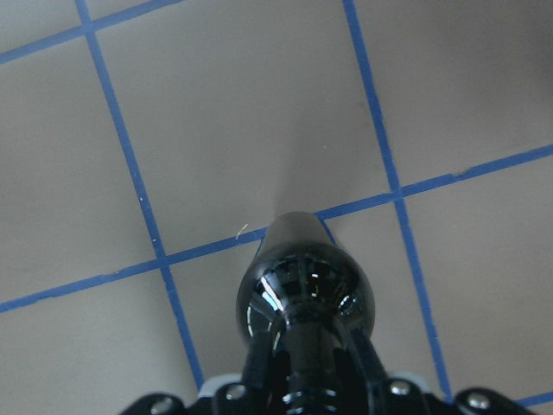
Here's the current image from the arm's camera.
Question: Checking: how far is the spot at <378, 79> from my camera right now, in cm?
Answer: Looks like 37.6 cm.

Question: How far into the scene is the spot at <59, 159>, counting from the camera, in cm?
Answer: The camera is 40.1 cm from the spot at <59, 159>.

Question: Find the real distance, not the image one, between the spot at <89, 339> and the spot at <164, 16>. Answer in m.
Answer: Somewhere around 0.337 m.

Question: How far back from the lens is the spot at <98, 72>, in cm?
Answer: The depth is 39.0 cm.

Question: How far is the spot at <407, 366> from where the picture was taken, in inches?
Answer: Maybe 15.9 in.

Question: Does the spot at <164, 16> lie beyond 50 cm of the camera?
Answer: no

